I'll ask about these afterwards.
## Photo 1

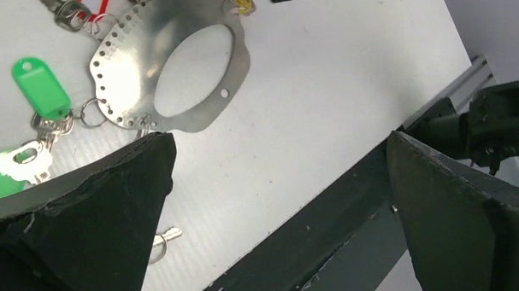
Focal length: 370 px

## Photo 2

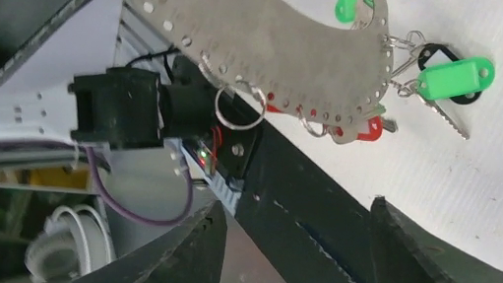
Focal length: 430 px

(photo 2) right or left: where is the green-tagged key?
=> Right
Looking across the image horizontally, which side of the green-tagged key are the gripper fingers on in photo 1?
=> Right
